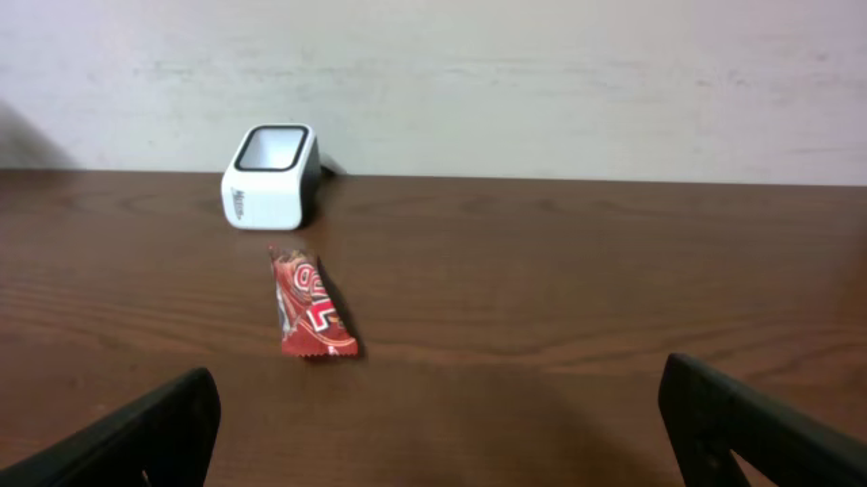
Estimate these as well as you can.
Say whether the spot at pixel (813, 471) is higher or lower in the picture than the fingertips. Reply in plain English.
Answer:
In the picture, the spot at pixel (813, 471) appears lower than the fingertips.
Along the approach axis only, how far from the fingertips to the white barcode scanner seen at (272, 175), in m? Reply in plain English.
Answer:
Projected onto the approach axis, the distance from the fingertips to the white barcode scanner seen at (272, 175) comes to 0.375 meters.
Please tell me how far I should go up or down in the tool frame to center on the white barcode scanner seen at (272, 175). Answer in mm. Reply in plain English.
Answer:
The TCP, moving up or down in gripper coordinates to center on the white barcode scanner seen at (272, 175), needs to go 56 millimeters down.
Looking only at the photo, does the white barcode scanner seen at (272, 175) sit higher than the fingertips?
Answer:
Yes.
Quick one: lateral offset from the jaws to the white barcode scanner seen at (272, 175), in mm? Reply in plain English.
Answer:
For the fingers to line up with the white barcode scanner seen at (272, 175), the hand should shift 167 millimeters to the left.
